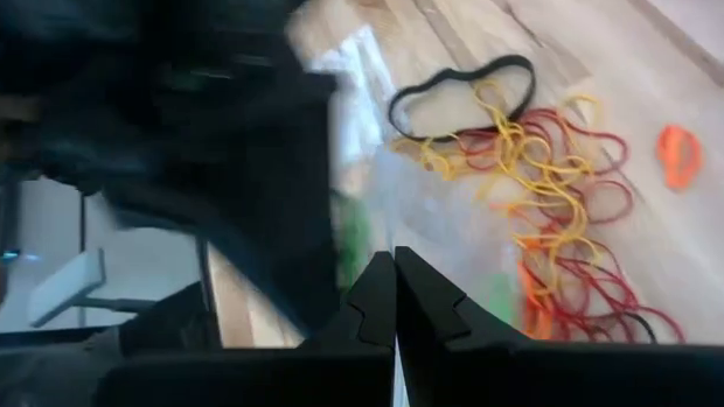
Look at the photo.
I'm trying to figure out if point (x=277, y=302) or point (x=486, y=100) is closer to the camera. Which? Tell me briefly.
Point (x=277, y=302), I think.
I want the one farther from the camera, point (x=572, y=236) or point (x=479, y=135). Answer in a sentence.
My answer is point (x=479, y=135).
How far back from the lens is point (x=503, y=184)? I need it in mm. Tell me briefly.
Close to 332 mm.
